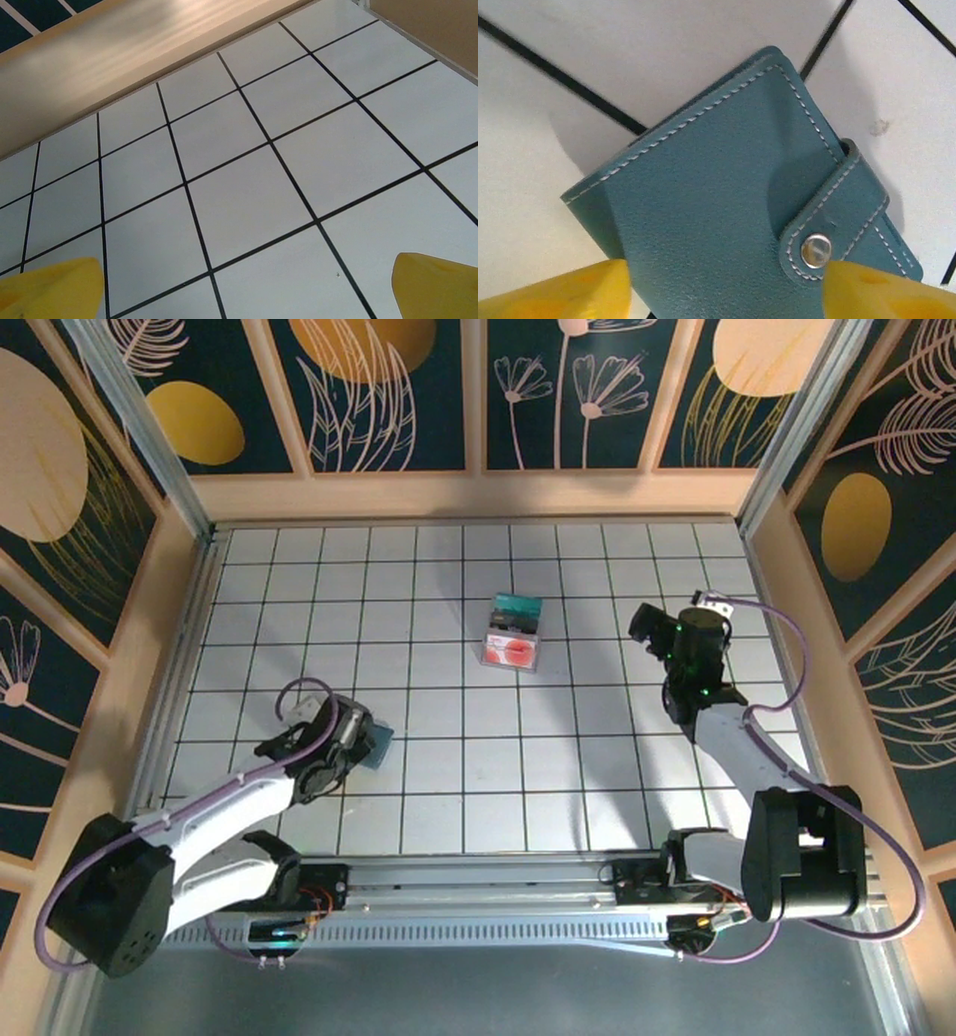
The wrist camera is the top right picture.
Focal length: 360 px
How should I move — left/right, up/down — so the gripper aims at the slate-blue card holder @ column 722, row 172 in mm? Number only. Use signs: + is right and down. [-1, -20]
What is the depth value of the slate-blue card holder @ column 722, row 172 in mm? Number only. 103
